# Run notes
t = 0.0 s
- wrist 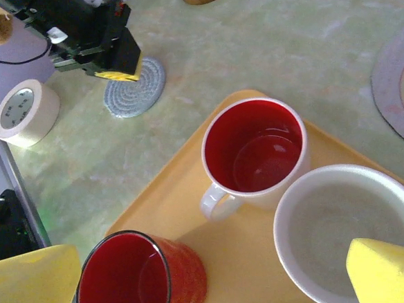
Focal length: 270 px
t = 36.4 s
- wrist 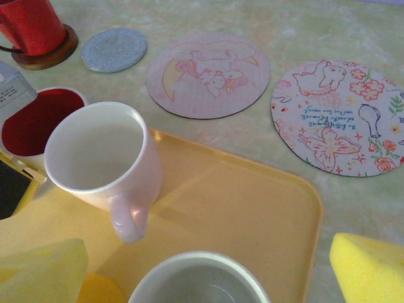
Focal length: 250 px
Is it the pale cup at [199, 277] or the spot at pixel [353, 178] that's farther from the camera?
the spot at pixel [353, 178]
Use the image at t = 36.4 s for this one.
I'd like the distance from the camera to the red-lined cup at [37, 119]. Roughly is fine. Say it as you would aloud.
two hundred sixty-seven millimetres
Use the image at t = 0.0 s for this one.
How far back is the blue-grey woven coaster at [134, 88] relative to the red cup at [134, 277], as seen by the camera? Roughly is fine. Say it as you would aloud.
one hundred twenty-nine millimetres
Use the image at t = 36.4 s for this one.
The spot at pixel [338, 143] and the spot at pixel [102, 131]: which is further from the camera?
the spot at pixel [338, 143]
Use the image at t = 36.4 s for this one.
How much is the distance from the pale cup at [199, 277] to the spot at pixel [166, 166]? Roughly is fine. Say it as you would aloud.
one hundred forty-seven millimetres
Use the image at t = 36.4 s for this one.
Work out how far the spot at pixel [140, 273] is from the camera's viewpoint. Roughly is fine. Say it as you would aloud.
two hundred thirty-four millimetres
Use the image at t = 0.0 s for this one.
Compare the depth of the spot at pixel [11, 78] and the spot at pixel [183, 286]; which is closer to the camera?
the spot at pixel [183, 286]
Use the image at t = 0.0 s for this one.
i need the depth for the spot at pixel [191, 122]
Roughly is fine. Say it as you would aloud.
three hundred forty-nine millimetres
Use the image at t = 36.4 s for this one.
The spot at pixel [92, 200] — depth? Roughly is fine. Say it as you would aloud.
one hundred seventy-nine millimetres
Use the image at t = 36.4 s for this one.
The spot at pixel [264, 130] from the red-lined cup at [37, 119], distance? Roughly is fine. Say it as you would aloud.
two hundred sixty-one millimetres
